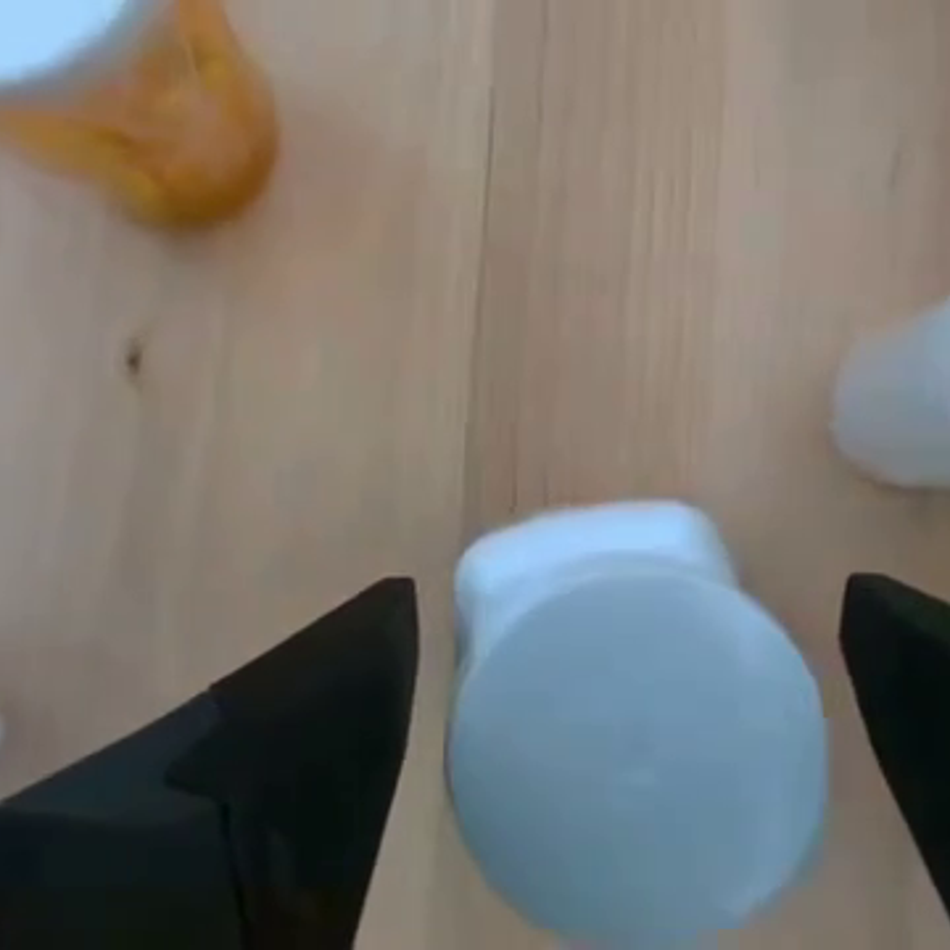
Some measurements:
Question: How far is the orange bottle at (122, 96) beyond where the jaws currently end, along the gripper axis? Reply in plain English.
Answer: That'd be 0.031m.

Question: Along the tool's up/down axis, how far is the orange bottle at (122, 96) from the gripper's pointing line? Reply in plain English.
Answer: Should be 0.063m up.

Question: Please estimate the fingertips' distance from the upright white-capped bottle at (634, 727). Reply in plain English.
Answer: 0.028m, roughly.

Question: Say whether the arm needs to shift left or right to align with the orange bottle at (122, 96). Reply in plain English.
Answer: Going by the photo, left.

